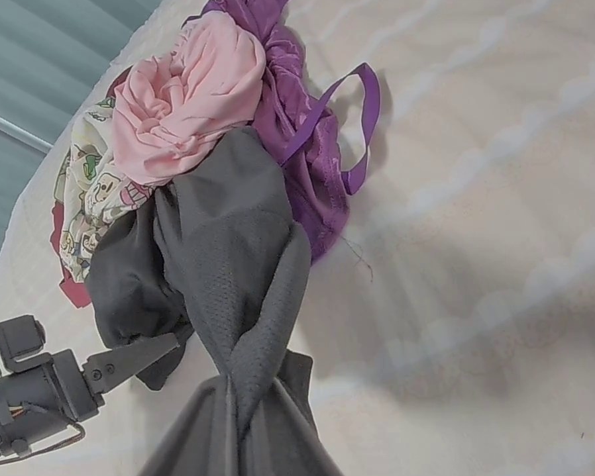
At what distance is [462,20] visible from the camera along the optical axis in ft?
0.754

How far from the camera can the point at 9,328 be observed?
200 millimetres

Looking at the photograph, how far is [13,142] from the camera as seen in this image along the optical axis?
1.473 metres

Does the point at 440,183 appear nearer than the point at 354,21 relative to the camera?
Yes

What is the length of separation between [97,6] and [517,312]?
1.721 m

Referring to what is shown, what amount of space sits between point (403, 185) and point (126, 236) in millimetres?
255

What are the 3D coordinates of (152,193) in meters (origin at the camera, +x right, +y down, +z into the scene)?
(-0.149, -0.045, 0.330)

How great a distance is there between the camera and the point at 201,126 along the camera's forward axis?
320 mm

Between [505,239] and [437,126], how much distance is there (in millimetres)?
88

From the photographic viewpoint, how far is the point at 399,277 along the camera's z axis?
20.1 cm

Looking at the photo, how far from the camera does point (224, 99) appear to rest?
1.026 feet

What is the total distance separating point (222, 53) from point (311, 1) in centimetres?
13.7

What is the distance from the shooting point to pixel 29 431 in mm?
178

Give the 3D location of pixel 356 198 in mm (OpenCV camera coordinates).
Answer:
(41, -26, 236)

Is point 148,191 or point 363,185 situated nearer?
point 363,185

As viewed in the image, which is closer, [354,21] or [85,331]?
[354,21]

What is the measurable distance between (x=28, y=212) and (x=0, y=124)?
835mm

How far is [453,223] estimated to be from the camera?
7.59 inches

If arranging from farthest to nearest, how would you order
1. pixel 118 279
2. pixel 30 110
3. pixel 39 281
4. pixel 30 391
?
pixel 30 110 > pixel 39 281 > pixel 118 279 > pixel 30 391

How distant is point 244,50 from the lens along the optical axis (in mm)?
330

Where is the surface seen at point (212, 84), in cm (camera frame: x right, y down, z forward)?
(-8.7, -16.4, 33.5)

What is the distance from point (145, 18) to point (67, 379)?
159.7 cm

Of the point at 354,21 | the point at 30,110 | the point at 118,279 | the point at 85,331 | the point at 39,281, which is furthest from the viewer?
the point at 30,110
